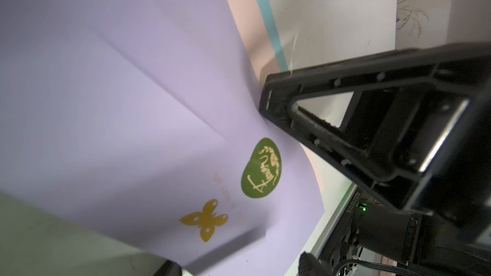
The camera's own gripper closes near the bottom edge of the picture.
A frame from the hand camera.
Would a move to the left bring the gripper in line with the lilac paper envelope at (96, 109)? Yes
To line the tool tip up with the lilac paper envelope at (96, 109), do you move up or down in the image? Up
